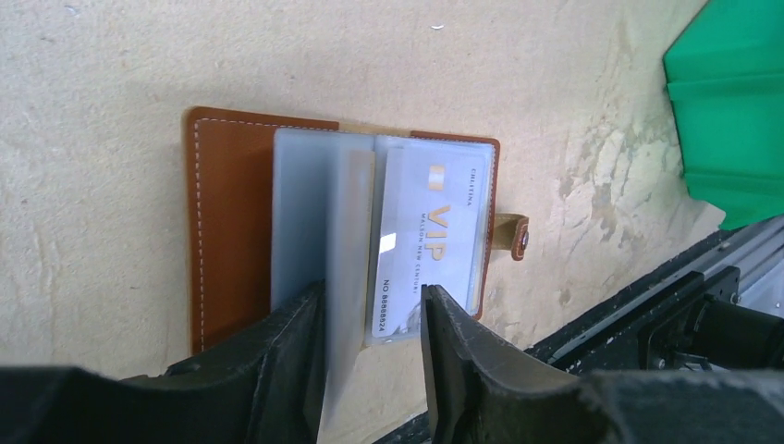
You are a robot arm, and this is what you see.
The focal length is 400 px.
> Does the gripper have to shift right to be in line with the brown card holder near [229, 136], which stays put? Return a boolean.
False
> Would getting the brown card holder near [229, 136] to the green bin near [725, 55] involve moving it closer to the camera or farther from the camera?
Farther.
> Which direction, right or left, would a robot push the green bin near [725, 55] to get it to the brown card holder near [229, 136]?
Left.
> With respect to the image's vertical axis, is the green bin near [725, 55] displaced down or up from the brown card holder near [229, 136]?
Up.
